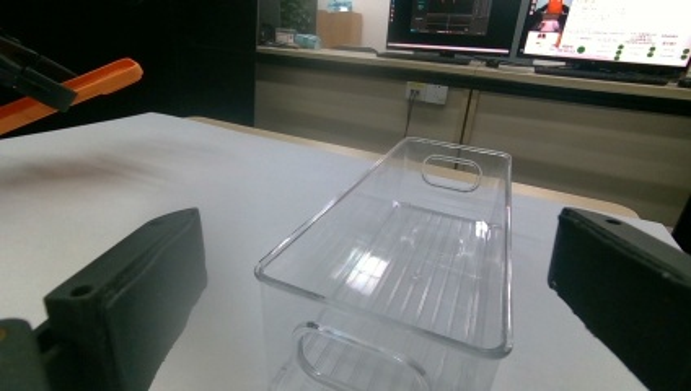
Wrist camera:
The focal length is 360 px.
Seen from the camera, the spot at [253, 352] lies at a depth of 19.6 centimeters.
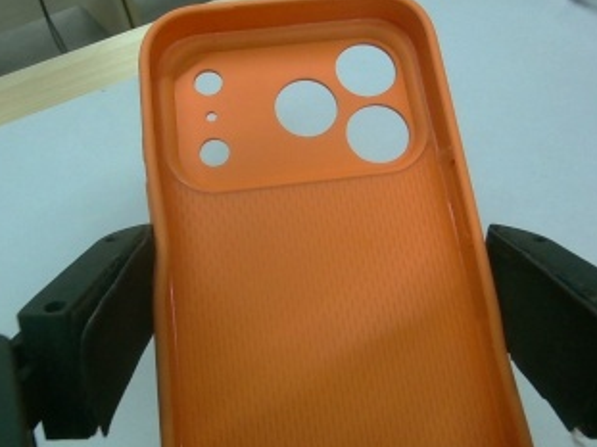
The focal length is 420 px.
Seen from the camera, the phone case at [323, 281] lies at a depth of 9.2 centimeters.
